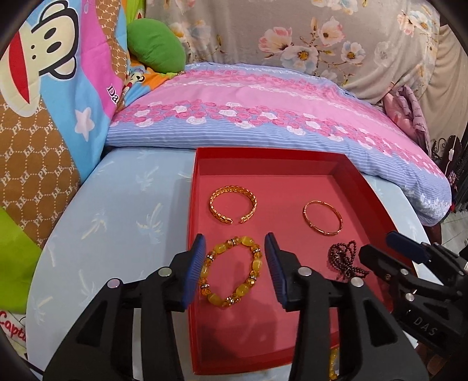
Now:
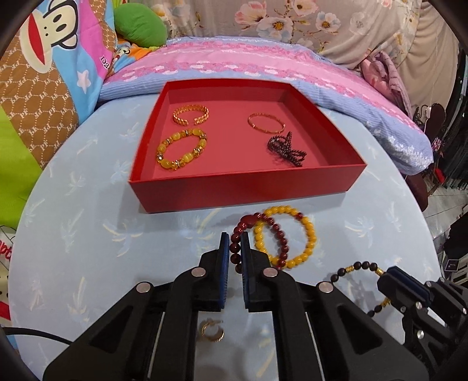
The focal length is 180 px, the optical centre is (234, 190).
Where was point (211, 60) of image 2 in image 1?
[242, 103]
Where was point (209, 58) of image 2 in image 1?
[238, 98]
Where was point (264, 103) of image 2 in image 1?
[314, 178]
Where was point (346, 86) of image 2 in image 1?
[381, 136]
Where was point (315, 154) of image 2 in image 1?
hidden
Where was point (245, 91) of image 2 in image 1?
[295, 165]
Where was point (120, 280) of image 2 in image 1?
out of view
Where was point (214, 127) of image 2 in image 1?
[265, 228]
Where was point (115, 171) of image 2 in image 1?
hidden
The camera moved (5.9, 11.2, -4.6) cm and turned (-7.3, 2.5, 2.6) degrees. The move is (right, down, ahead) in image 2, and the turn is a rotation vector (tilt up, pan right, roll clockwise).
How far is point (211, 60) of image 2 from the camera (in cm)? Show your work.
Same point in image 1: (242, 103)
Lens distortion: too large to triangulate
Estimated depth ≈ 42.1 cm
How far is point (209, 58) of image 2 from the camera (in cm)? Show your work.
Same point in image 1: (238, 98)
Lens distortion: too large to triangulate
Estimated depth ≈ 43.9 cm
